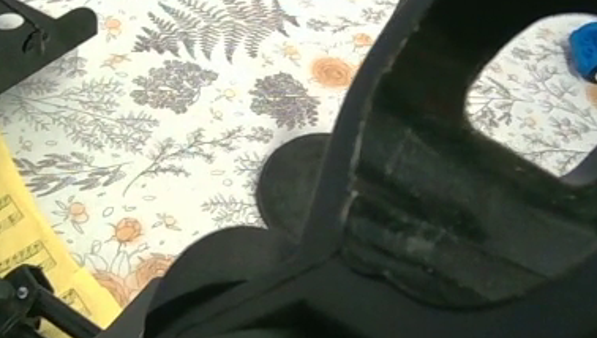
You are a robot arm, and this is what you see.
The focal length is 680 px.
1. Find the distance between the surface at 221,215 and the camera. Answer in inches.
Around 18.7 in.
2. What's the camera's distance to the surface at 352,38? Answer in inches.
About 24.8 in.
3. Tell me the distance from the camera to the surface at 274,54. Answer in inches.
Somewhere near 23.4 in.
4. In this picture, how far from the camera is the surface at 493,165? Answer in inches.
3.0 in or so.
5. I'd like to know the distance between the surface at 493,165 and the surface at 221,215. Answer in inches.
They're about 16.1 in apart.
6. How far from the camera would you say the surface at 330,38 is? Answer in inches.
Close to 24.6 in.
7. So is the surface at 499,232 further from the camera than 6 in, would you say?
nope
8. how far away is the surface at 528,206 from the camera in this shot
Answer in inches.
2.9 in from the camera.
